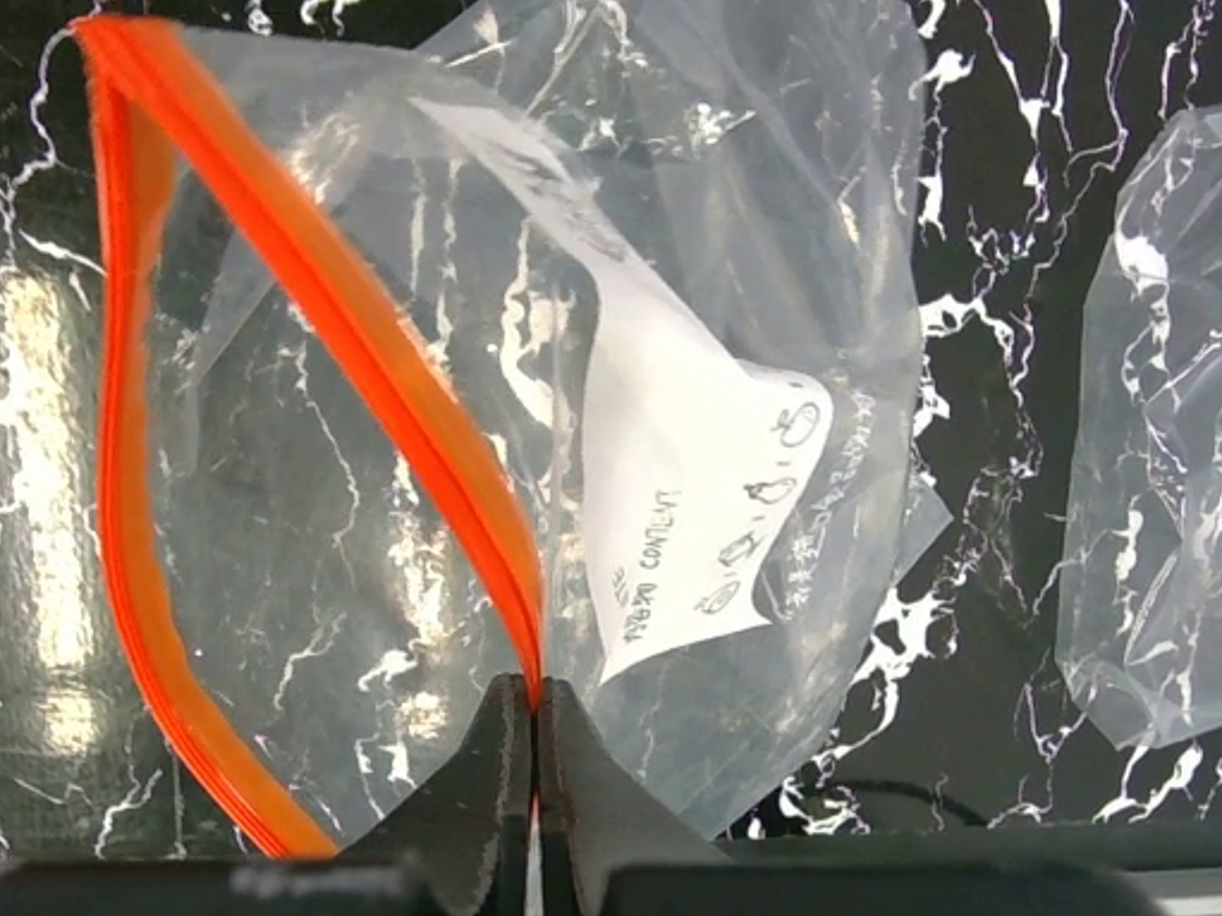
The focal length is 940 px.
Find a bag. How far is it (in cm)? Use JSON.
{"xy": [1182, 591], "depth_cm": 37.2}
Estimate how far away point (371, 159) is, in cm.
27.2
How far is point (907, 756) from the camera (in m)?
0.383
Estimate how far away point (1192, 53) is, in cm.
31.0
